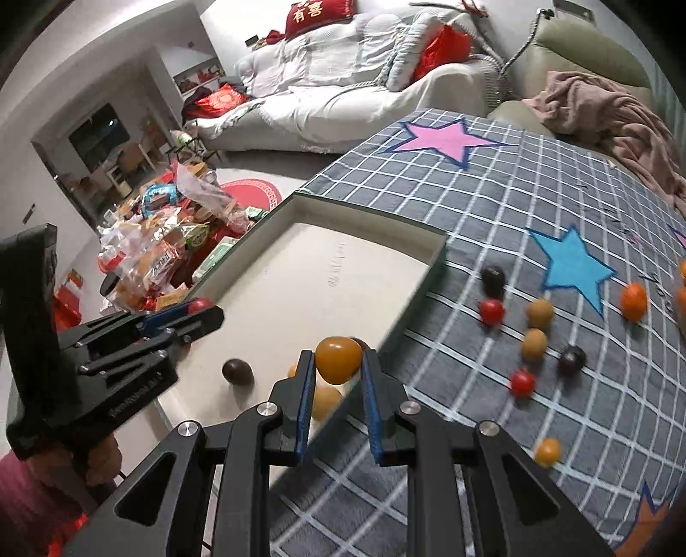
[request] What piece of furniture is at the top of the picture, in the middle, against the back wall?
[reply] A sofa with a white cover
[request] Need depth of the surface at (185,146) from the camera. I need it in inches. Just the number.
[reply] 73.8
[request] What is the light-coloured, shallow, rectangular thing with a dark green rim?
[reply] It is a tray.
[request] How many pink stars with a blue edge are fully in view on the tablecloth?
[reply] There is one pink star fully in view.
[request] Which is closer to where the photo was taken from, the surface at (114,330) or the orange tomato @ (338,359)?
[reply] orange tomato @ (338,359)
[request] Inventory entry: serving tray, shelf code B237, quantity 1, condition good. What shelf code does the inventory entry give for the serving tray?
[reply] B237
